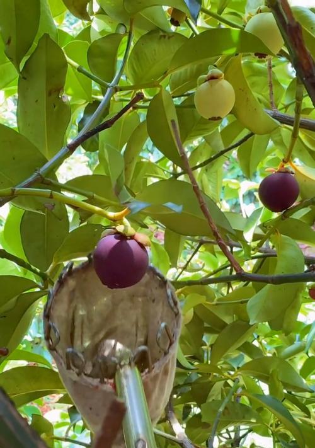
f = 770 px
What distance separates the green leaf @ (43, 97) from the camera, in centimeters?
Around 96.9 centimeters
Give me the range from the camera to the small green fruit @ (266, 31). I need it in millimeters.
Around 958 millimeters
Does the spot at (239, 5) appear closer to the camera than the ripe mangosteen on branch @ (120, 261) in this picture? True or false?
False
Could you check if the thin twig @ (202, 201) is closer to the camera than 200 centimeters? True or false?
True
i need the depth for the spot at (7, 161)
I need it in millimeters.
Around 893 millimeters
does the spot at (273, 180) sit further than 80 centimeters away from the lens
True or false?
True
